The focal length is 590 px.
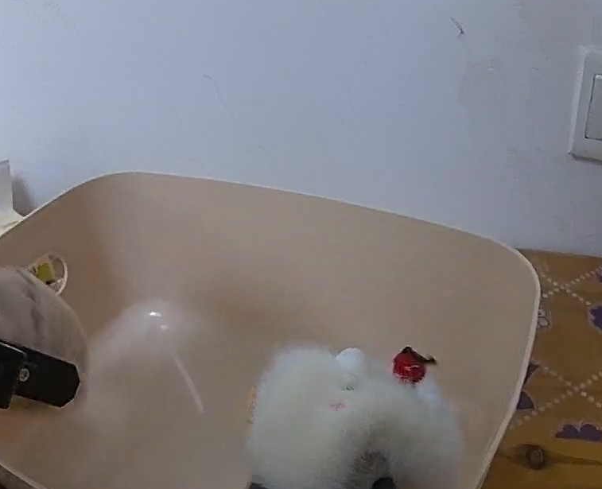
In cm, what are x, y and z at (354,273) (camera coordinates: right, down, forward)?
(3.0, 1.6, 34.0)

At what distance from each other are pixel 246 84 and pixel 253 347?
0.211 meters

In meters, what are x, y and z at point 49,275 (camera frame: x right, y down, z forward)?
(-0.165, 0.016, 0.370)

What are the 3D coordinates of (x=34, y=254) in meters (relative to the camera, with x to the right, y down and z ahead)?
(-0.171, 0.002, 0.358)

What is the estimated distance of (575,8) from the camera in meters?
0.375

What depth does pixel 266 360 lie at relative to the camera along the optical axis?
38.4 centimetres

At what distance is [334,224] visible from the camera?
331 millimetres

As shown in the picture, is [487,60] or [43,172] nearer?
[487,60]

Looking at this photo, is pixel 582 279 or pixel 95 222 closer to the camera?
pixel 95 222

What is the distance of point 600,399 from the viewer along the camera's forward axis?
0.335 m

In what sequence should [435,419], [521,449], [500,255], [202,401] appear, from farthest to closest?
[202,401]
[521,449]
[500,255]
[435,419]

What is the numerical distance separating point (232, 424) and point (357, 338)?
9.3 centimetres

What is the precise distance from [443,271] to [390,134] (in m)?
0.187

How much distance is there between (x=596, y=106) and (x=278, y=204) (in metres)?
0.256

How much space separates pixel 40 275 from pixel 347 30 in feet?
0.903

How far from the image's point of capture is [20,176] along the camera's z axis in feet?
1.844

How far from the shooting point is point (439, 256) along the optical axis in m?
0.306

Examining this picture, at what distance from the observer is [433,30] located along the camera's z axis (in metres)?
0.411

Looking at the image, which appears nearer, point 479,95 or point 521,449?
point 521,449

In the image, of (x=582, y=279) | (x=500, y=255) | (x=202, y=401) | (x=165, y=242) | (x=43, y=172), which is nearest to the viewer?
(x=500, y=255)

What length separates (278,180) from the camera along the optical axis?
509 millimetres

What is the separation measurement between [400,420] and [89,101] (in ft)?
1.521

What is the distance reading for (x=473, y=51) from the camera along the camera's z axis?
41.3 centimetres
